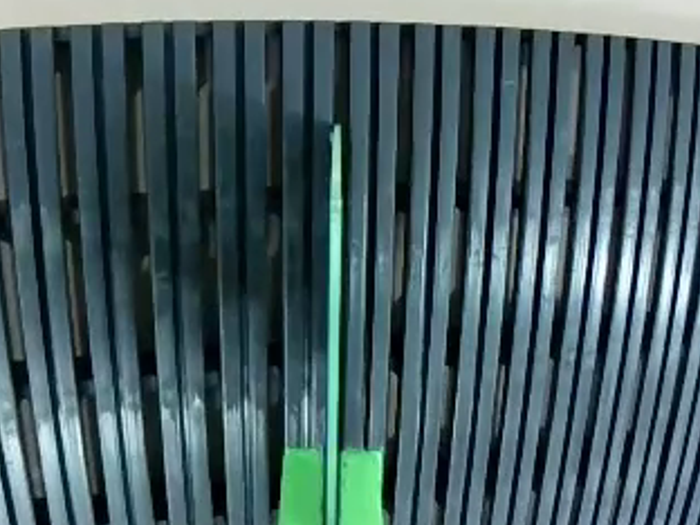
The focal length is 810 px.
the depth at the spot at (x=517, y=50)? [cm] About 19.3 cm.
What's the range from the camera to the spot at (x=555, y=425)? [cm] I'd estimate 22.8 cm.
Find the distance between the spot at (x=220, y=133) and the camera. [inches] I'd estimate 7.1 in.
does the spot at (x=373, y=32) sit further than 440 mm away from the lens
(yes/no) No
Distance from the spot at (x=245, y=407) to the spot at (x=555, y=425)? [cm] Straight line: 9.2 cm.
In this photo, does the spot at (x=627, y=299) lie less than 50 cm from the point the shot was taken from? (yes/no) Yes
